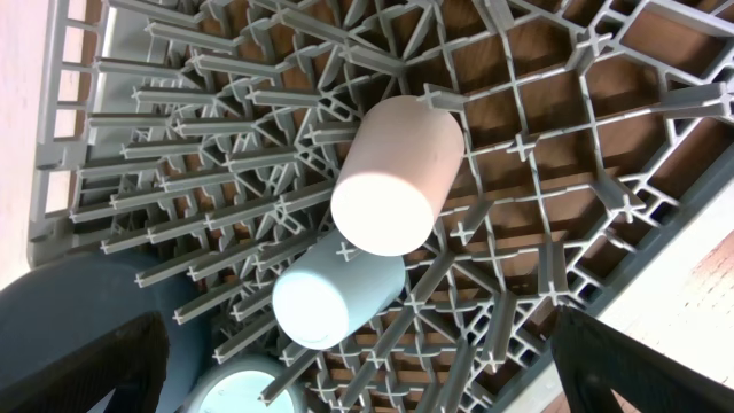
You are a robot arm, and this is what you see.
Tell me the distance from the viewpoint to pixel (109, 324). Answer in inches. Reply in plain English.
The distance from the camera to pixel (109, 324) is 13.4 inches.
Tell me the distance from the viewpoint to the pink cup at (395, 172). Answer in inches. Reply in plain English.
The distance from the camera to the pink cup at (395, 172) is 7.4 inches.
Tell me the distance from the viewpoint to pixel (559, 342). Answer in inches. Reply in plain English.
The distance from the camera to pixel (559, 342) is 3.5 inches.
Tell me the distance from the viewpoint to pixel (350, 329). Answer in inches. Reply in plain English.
The distance from the camera to pixel (350, 329) is 9.4 inches.
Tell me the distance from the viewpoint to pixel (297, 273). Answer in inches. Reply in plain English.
The distance from the camera to pixel (297, 273) is 9.3 inches.
